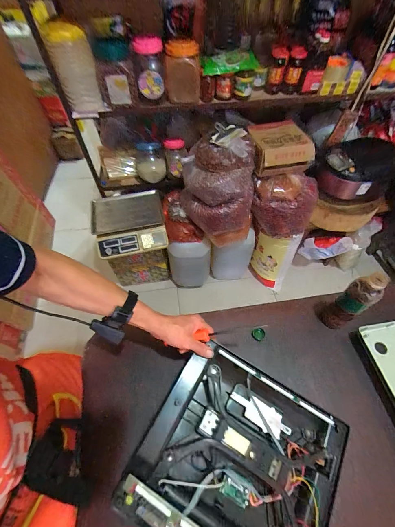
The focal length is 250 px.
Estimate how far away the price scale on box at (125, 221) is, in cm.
118.8
